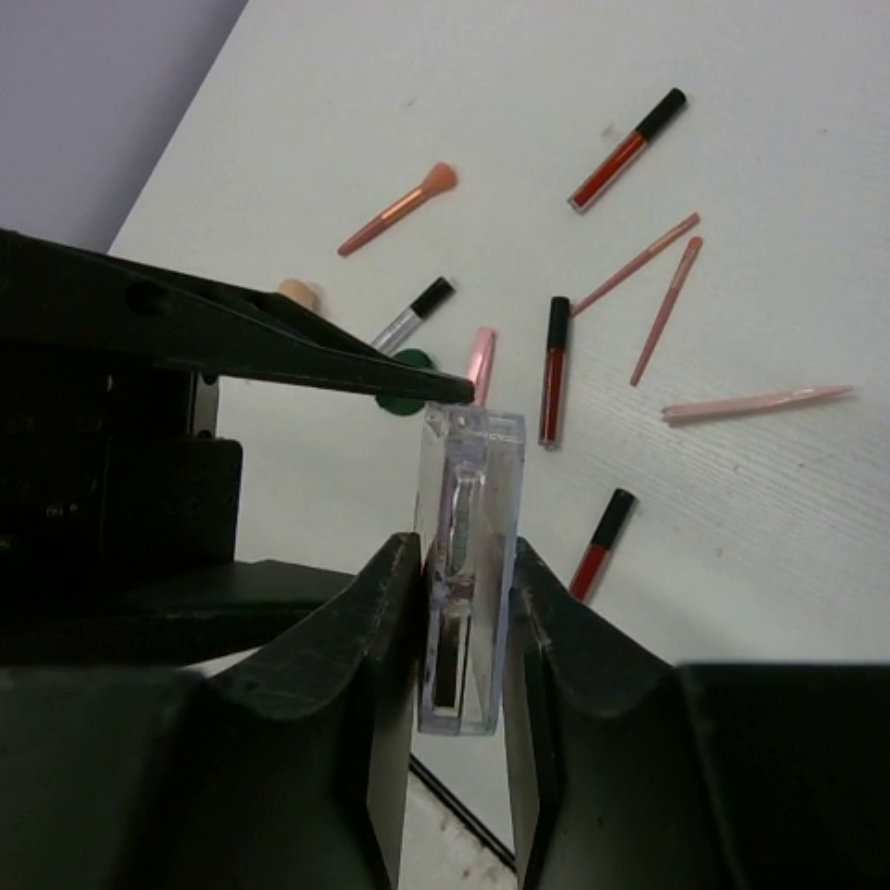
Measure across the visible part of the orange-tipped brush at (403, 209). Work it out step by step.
True size: about 10.9 cm
Edge pixels: (351, 254), (453, 168)
Apparent size = sqrt((453 - 351)^2 + (254 - 168)^2) = 133 px
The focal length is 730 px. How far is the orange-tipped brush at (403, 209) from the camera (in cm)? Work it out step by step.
Depth = focal length * true size / apparent size = 730 * 10.9 / 133 = 59.8 cm
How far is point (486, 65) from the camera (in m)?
0.590
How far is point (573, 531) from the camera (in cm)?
46.7
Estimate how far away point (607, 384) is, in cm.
47.9
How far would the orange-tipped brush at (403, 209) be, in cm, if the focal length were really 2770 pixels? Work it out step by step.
Depth = focal length * true size / apparent size = 2770 * 10.9 / 133 = 227.0 cm
